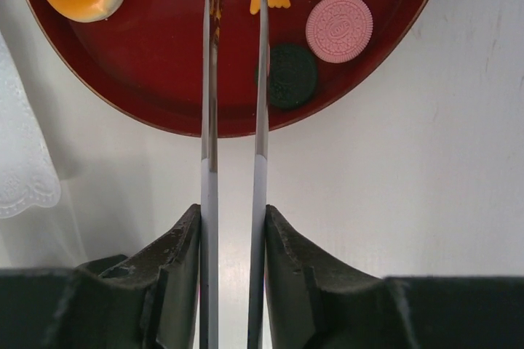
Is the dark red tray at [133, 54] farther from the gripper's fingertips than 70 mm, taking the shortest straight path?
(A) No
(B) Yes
(B) Yes
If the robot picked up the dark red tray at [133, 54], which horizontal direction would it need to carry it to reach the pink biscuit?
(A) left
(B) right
(B) right
